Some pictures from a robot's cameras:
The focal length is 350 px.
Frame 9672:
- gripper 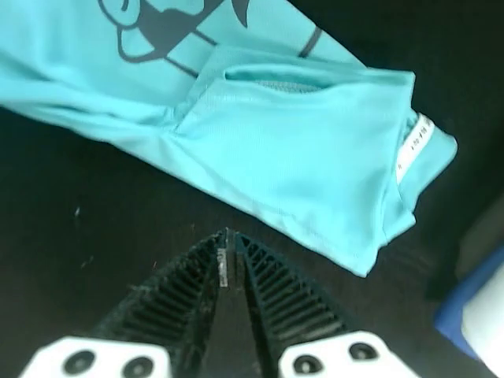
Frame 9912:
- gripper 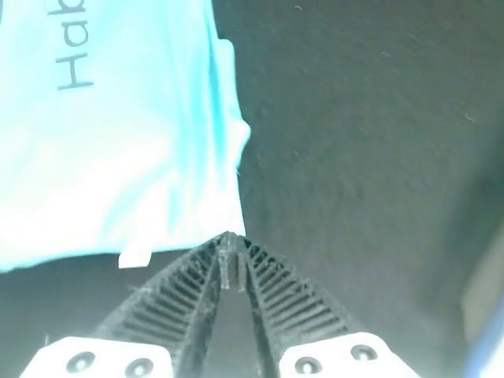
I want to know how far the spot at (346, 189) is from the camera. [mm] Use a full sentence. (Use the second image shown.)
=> Looking through the camera, the spot at (346, 189) is about 218 millimeters away.
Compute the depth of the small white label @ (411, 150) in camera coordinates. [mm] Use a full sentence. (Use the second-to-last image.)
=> Along the camera's viewing axis, the small white label @ (411, 150) is 222 millimeters out.
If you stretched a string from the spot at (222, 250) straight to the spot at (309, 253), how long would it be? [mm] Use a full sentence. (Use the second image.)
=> Going straight from the spot at (222, 250) to the spot at (309, 253) covers 105 millimeters.
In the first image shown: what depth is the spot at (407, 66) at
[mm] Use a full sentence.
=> From the look of it, the spot at (407, 66) is 213 millimeters from the camera.
